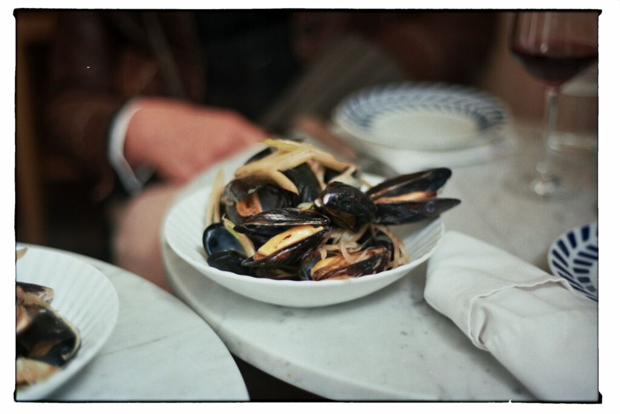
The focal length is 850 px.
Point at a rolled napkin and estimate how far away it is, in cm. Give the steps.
Pixel: (518, 316)
Edges: (436, 250), (597, 383)
Size in the image = √((597 − 436)² + (383 − 250)²) = 209 px
True size ≈ 15.0 cm
Distance from the camera = focal length × true size ÷ size in the image = 850 × 15.0 ÷ 209 = 61.0 cm
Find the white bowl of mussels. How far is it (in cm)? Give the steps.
Pixel: (307, 226)
Edges: (163, 231), (441, 221)
Size in the image = √((441 − 163)² + (231 − 221)²) = 278 px
True size ≈ 21.0 cm
Distance from the camera = focal length × true size ÷ size in the image = 850 × 21.0 ÷ 278 = 64.2 cm
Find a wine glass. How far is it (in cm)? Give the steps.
Pixel: (552, 69)
Edges: (543, 195), (558, 13)
Size in the image = √((558 − 543)² + (195 − 13)²) = 183 px
True size ≈ 17.5 cm
Distance from the camera = focal length × true size ÷ size in the image = 850 × 17.5 ÷ 183 = 81.3 cm
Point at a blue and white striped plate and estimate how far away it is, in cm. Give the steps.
Pixel: (422, 115)
Edges: (333, 114), (507, 118)
Size in the image = √((507 − 333)² + (118 − 114)²) = 174 px
True size ≈ 21.0 cm
Distance from the camera = focal length × true size ÷ size in the image = 850 × 21.0 ÷ 174 = 102.6 cm
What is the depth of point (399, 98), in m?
1.07
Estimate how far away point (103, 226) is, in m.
1.25
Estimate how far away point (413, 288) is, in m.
0.69
